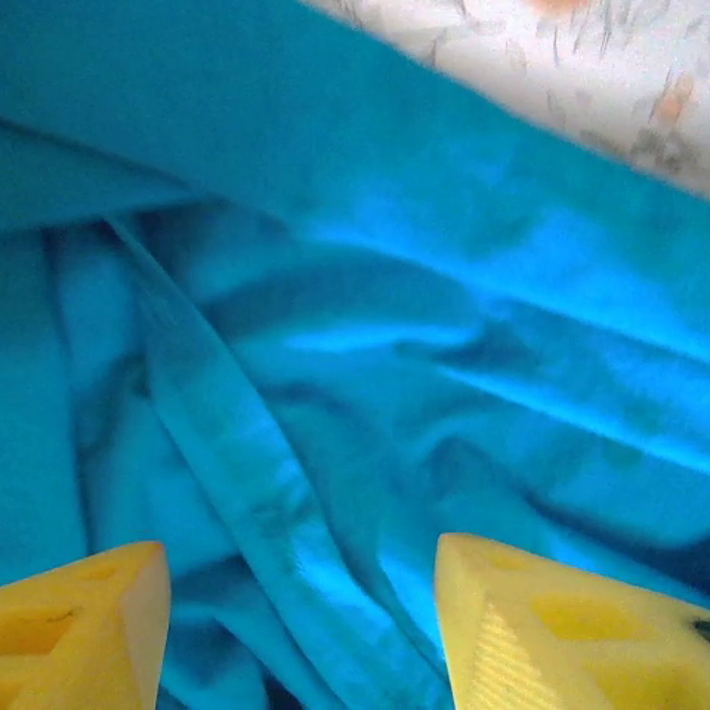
I need to center on the flower-printed table cover at 647,80. Shift left or right?
Answer: right
Which way is the cloth at 278,317 from the hand, and how far along each of the hand's axes? [inches]
Answer: 0.2 inches to the left, 0.3 inches up and 3.4 inches forward to get there.
How far forward of the tool tip is the flower-printed table cover at 647,80, along the tool axis? [inches]
Answer: Roughly 7.0 inches.
